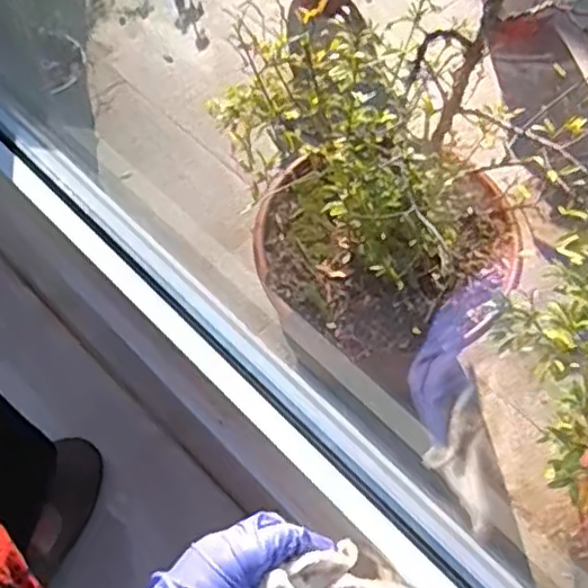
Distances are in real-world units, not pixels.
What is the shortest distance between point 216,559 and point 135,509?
512mm

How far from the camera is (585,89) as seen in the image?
1485 mm

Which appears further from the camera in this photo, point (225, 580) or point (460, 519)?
point (460, 519)

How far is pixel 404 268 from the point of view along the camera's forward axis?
892mm

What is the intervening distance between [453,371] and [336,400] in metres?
0.123

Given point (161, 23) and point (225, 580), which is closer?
point (225, 580)

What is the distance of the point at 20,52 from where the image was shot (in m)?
1.181

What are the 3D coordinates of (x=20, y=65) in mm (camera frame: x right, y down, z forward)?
(-438, -365, 1199)

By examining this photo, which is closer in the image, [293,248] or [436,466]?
[436,466]

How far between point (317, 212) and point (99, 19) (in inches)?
30.26

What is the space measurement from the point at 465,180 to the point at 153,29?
90.7 cm

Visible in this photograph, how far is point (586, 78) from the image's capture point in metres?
1.476

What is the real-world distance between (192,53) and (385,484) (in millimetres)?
1131

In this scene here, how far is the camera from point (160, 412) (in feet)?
2.989

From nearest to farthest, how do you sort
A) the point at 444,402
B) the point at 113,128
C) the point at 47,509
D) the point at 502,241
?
the point at 444,402, the point at 47,509, the point at 502,241, the point at 113,128

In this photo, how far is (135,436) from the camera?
3.074 ft

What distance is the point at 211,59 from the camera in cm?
146.8

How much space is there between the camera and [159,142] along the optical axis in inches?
54.81

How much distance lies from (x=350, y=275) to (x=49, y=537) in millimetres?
458

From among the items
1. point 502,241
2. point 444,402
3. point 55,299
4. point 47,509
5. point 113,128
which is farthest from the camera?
point 113,128

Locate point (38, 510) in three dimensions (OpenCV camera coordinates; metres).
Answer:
(-0.238, 0.203, 0.690)

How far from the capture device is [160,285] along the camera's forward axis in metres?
0.637

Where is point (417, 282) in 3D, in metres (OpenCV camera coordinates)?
(0.151, -0.014, 0.900)
